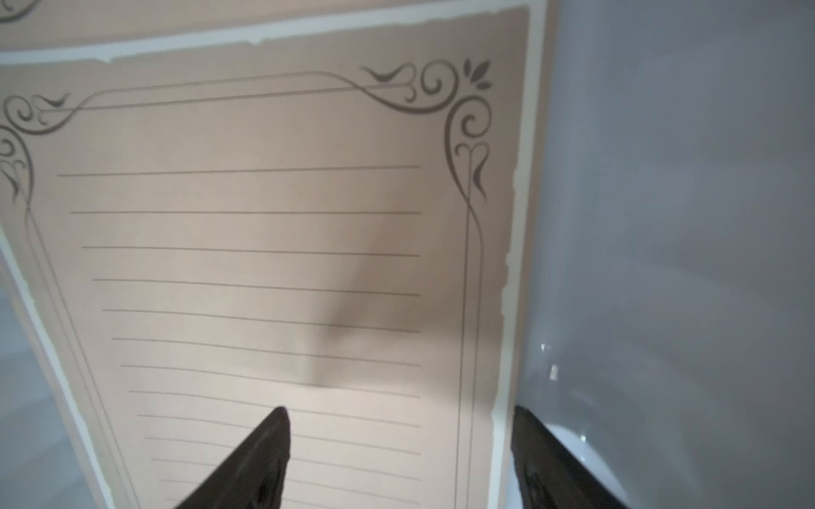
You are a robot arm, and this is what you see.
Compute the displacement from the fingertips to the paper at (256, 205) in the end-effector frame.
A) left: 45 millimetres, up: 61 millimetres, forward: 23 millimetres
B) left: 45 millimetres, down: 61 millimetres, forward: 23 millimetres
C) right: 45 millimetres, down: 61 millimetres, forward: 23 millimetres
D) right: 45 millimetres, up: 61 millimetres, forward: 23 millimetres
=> A) left: 45 millimetres, up: 61 millimetres, forward: 23 millimetres
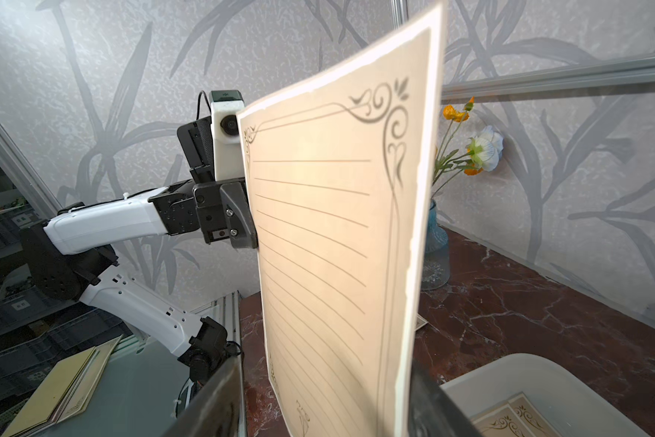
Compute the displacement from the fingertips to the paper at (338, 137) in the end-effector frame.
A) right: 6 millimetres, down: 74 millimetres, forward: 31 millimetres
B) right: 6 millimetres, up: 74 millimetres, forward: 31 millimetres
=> B) right: 6 millimetres, up: 74 millimetres, forward: 31 millimetres
